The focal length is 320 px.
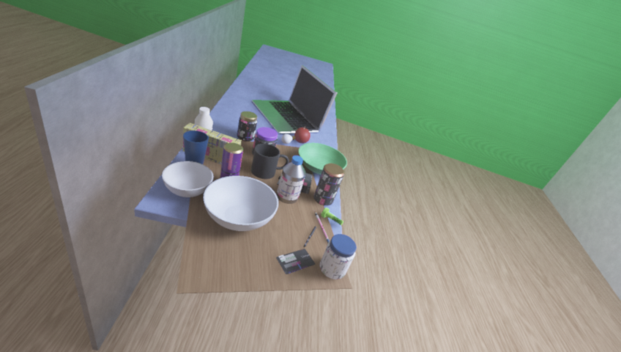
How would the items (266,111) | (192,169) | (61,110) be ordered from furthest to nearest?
(266,111)
(192,169)
(61,110)

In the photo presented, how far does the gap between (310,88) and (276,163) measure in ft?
1.852

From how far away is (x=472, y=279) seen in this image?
2.004m

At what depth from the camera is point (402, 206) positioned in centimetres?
246.7

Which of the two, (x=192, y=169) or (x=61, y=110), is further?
(x=192, y=169)

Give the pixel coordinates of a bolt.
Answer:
[331, 216]

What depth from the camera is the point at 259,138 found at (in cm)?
105.7

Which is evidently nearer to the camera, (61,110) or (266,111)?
(61,110)

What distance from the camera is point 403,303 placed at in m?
1.715

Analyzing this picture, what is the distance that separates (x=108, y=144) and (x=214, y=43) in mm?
1011

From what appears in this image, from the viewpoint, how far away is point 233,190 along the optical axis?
893 mm

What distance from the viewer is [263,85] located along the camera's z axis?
66.23 inches

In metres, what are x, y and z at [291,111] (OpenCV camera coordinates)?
(-0.091, -0.302, 1.472)

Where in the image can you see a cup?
[195, 148]

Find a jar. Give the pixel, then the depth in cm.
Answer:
(247, 126), 113.0 cm

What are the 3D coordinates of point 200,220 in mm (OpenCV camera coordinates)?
(-282, 113, 806)

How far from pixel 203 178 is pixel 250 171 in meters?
0.167

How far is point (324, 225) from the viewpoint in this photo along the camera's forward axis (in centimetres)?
91.1

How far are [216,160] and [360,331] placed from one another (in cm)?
108.7

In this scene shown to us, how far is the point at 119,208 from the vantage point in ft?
3.527
